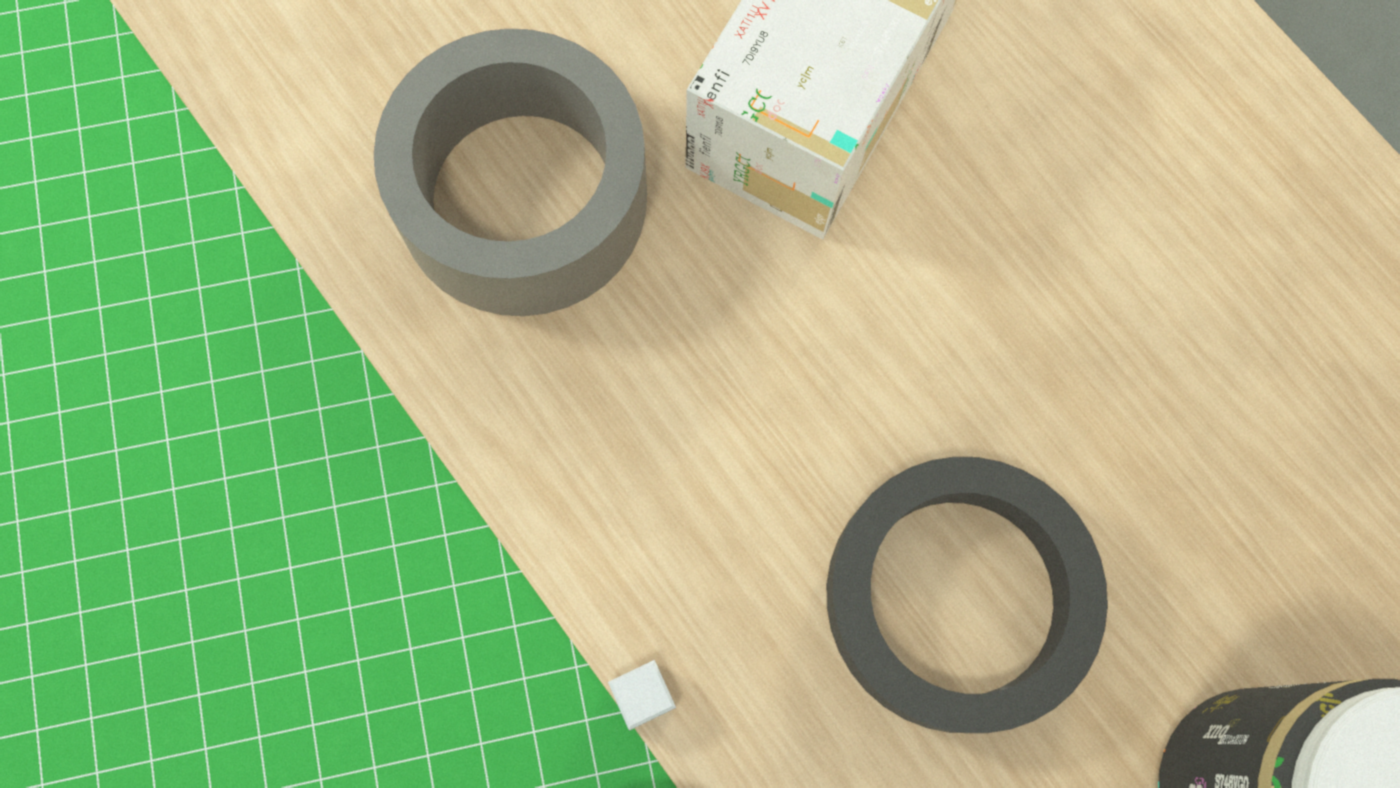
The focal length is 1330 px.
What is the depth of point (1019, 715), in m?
0.493
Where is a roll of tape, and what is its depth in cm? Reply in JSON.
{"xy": [1060, 560], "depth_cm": 51.0}
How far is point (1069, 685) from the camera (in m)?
0.496
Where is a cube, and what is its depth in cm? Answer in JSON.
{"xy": [642, 695], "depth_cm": 49.7}
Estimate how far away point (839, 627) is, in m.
0.499
